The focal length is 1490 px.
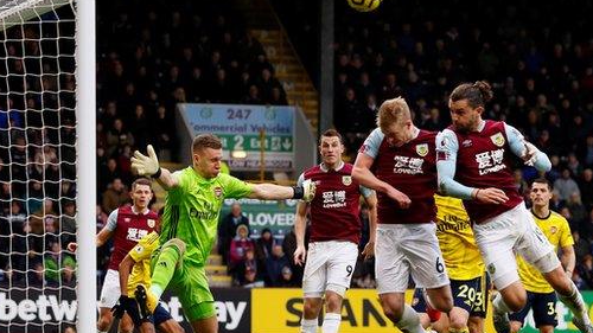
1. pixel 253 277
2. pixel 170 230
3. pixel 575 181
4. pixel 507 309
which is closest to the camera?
pixel 170 230

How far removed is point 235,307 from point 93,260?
1077 centimetres

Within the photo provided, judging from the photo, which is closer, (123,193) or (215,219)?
(215,219)

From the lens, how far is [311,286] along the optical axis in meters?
14.8

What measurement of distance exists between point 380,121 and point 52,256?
8.42m

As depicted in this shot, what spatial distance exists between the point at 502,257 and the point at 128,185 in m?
13.6

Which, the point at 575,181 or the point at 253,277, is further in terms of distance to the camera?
the point at 575,181

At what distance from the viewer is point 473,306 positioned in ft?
45.5

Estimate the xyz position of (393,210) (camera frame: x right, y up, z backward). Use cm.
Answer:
(84, -38, -1293)

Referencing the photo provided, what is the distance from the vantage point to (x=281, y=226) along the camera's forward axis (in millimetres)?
26791

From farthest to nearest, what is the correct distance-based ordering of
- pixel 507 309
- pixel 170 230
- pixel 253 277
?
pixel 253 277, pixel 507 309, pixel 170 230

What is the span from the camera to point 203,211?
39.9 ft

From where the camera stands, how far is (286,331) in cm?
2147

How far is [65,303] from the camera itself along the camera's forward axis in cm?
2034

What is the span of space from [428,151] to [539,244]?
49.3 inches

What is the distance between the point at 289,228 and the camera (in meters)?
26.8

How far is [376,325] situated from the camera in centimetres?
2163

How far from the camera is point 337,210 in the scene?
1505 cm

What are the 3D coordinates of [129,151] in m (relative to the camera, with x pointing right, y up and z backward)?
(-2.81, 0.26, -25.05)

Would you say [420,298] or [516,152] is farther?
[420,298]

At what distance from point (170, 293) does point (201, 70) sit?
786 centimetres

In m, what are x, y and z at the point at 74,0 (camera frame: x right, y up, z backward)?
(-1.67, 1.25, -11.16)

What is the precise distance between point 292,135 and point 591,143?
577 centimetres
